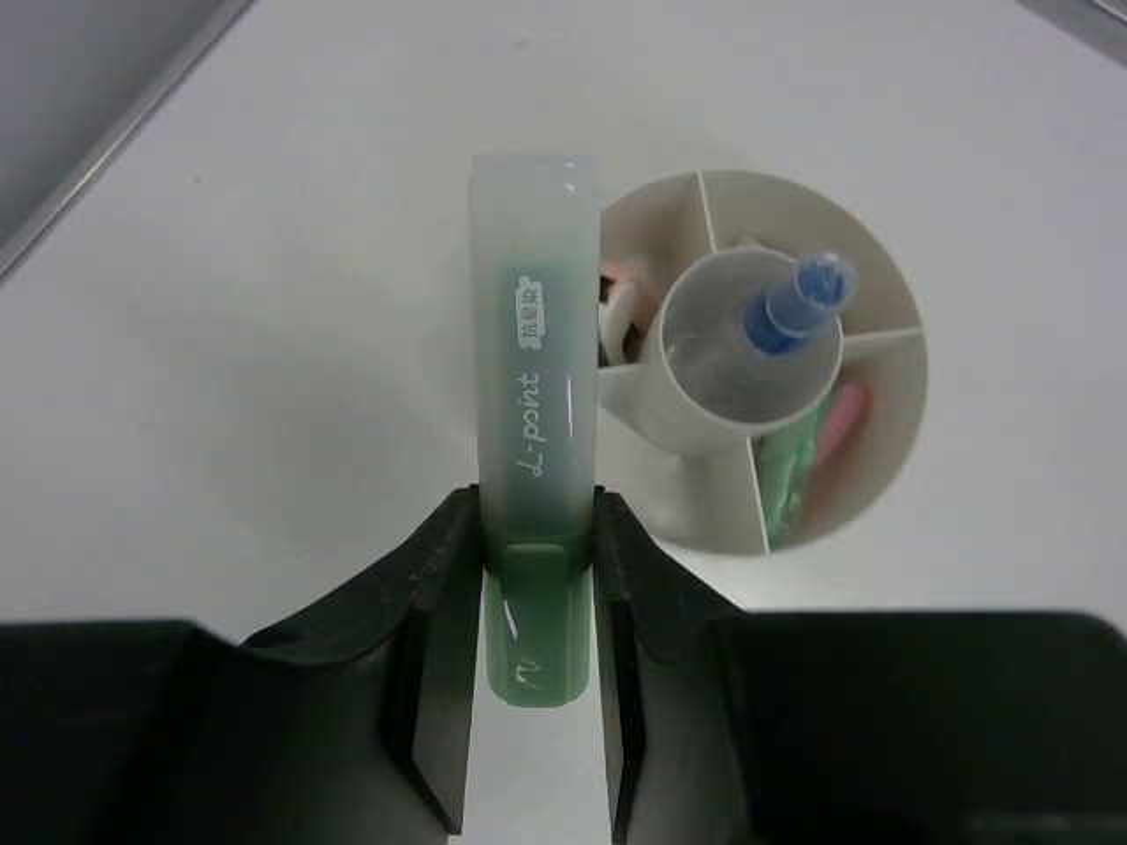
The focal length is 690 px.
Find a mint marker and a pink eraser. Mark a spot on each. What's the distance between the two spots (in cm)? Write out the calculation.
Mint marker: pixel (534, 203), depth ≈ 11.9 cm
Pink eraser: pixel (851, 396), depth ≈ 29.1 cm
Gap across the image ≈ 12.8 cm
Depth gap = 29.1 − 11.9 = 17.2 cm
Distance = √(gap across the image² + depth gap²) = √(12.8² + 17.2²) = 21.4 cm
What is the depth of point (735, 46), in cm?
38.3
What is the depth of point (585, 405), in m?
0.13
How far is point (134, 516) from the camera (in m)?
0.33
